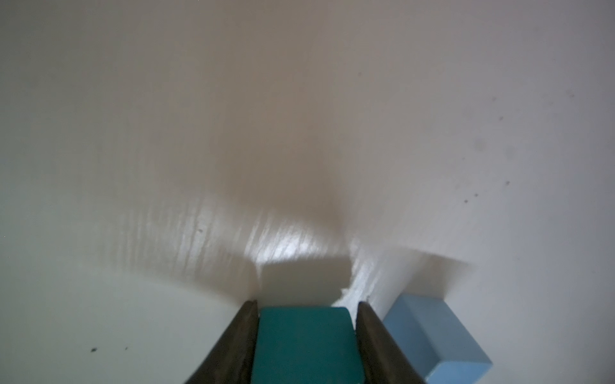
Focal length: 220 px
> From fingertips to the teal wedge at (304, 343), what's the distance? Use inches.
About 0.6 in.
